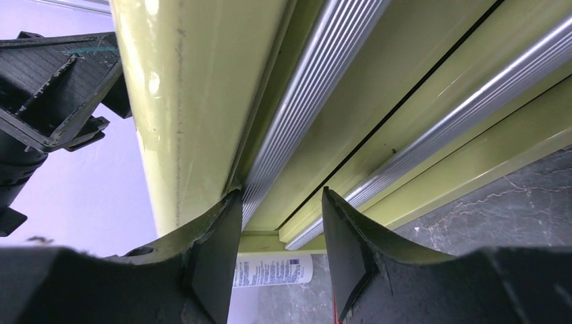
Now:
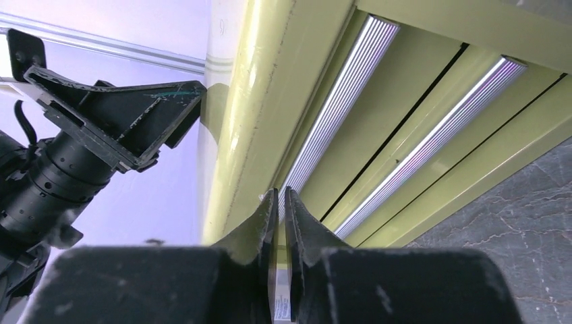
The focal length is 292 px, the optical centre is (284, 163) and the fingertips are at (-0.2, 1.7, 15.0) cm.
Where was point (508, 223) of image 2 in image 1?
[511, 179]
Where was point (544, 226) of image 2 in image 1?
[556, 183]
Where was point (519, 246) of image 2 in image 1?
[523, 206]
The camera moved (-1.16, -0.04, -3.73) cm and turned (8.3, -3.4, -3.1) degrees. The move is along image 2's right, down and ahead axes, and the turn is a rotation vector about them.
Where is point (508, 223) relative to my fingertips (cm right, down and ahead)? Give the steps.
In image 1: (511, 179)
Lens distortion: small
With the camera's turn undone = (511, 179) rotated by (-8.3, 3.4, 3.1) degrees = (543, 238)
Shift in x = 543 - 508 = 35 px
Pixels from centre = 543 - 284 = 259 px
Depth = (focal length × move right - pixels from centre × move ahead) / shift = (292 × (-1.16) - 259 × (-3.73)) / 35 = (-338.72 - (-966.07)) / 35 = 627.35 / 35 = 17.9 cm
Right of the camera ≈ 13.9 cm
Down from the camera ≈ 3.7 cm
From the fingertips = (right, down, depth) - fingertips = (13.9, 3.7, 17.9) - (-0.2, 1.7, 15.0) = (14.1, 2.0, 2.9) cm
Between the fingers? no
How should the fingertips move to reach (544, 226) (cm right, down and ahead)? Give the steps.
In image 1: (556, 183)
Lens distortion: small
With the camera's turn undone = (556, 183) rotated by (-8.3, 3.4, 3.1) degrees = (595, 245)
Shift in x = 595 - 544 = 51 px
Pixels from centre = 595 - 284 = 311 px
Depth = (focal length × move right - pixels from centre × move ahead) / shift = (292 × (-1.16) - 311 × (-3.73)) / 51 = (-338.72 - (-1160.03)) / 51 = 821.31 / 51 = 16.1 cm
Right of the camera ≈ 14.5 cm
Down from the camera ≈ 3.5 cm
From the fingertips = (right, down, depth) - fingertips = (14.5, 3.5, 16.1) - (-0.2, 1.7, 15.0) = (14.7, 1.8, 1.1) cm
Between the fingers? no
